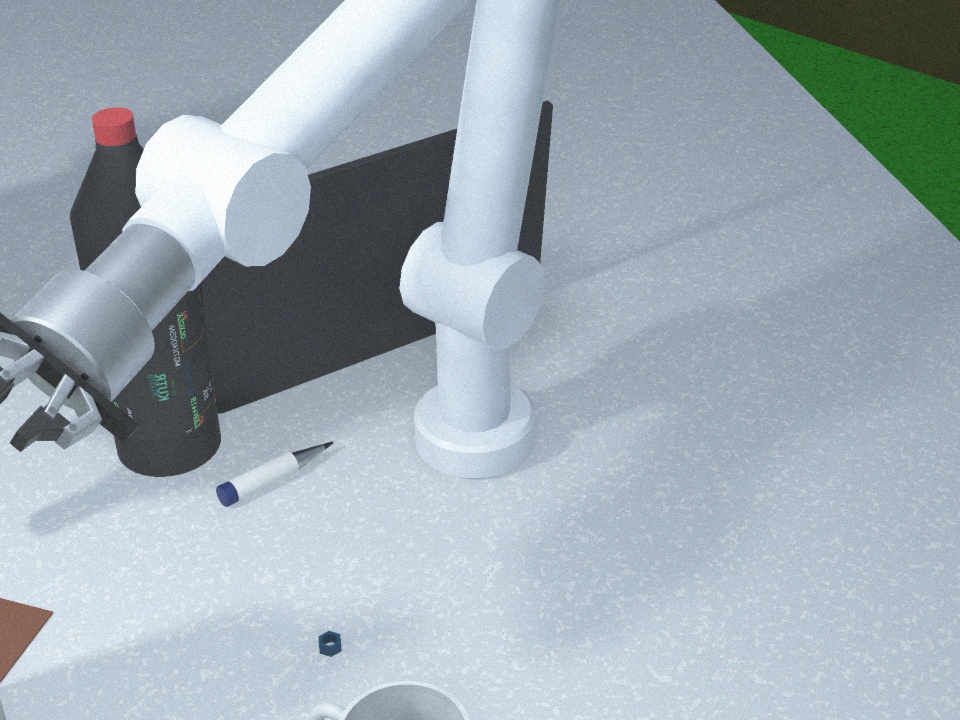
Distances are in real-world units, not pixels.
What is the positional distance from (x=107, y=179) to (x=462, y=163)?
0.860ft

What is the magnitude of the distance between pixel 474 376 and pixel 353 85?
302 millimetres

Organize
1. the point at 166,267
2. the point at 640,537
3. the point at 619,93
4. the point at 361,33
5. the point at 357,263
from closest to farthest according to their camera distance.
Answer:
1. the point at 166,267
2. the point at 361,33
3. the point at 640,537
4. the point at 357,263
5. the point at 619,93

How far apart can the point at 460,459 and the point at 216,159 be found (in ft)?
1.249

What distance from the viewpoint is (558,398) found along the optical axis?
1357 millimetres

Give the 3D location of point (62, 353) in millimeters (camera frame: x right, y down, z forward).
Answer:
(-242, -4, 893)

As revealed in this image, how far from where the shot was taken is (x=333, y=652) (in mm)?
1117

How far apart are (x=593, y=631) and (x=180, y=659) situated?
302mm

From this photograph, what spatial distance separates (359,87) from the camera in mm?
1016

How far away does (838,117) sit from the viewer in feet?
12.124

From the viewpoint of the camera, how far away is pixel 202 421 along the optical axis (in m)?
1.270

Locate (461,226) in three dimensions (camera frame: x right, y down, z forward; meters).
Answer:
(-0.014, -0.101, 1.168)

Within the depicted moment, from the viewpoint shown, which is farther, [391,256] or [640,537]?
[391,256]

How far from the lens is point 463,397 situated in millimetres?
1245

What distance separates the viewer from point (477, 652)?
1120 millimetres

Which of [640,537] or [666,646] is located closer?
[666,646]

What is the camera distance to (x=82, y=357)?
885 mm
